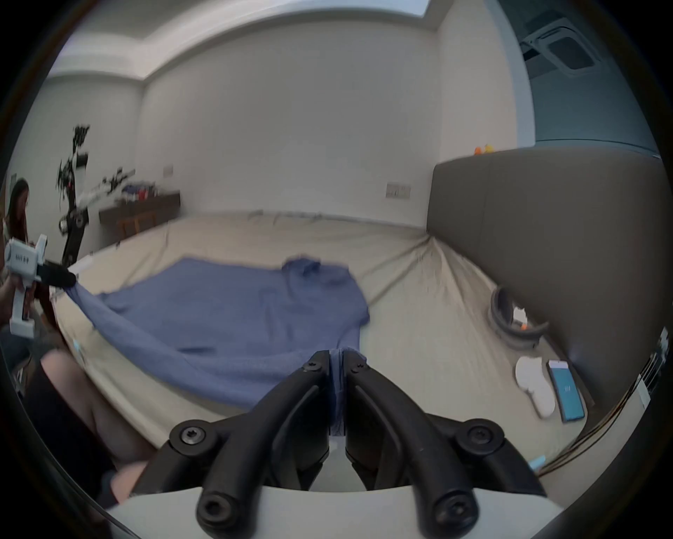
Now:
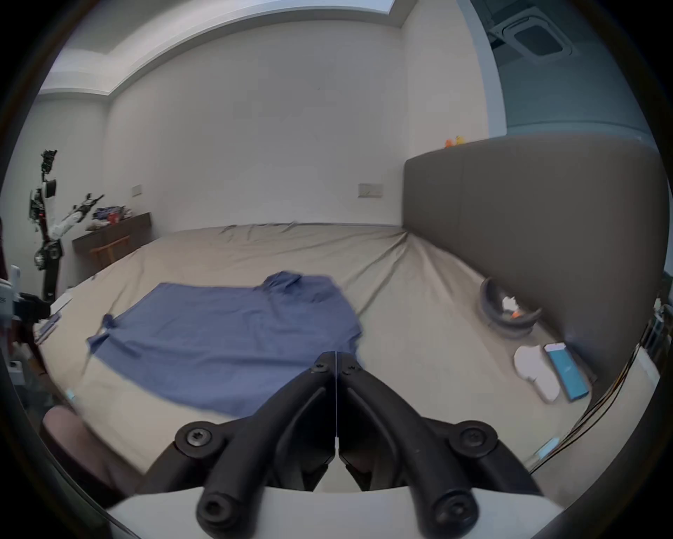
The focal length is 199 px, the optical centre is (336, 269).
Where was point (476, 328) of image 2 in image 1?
[483, 334]
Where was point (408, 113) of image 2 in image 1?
[441, 117]
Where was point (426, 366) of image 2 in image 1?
[428, 361]
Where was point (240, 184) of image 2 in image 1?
[270, 172]
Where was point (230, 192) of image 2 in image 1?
[260, 178]
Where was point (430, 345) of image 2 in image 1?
[434, 342]
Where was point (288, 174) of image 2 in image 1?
[318, 167]
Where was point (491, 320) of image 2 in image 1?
[498, 327]
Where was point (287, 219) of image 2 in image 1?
[313, 211]
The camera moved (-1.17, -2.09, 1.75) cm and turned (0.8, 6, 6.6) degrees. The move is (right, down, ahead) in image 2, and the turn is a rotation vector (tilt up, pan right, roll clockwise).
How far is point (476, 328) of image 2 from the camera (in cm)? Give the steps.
Same point in image 1: (483, 334)
Lens distortion: too large to triangulate
Depth ≈ 37.7 cm
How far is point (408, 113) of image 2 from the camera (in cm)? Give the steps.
Same point in image 1: (441, 117)
Lens distortion: too large to triangulate
Depth ≈ 111.7 cm
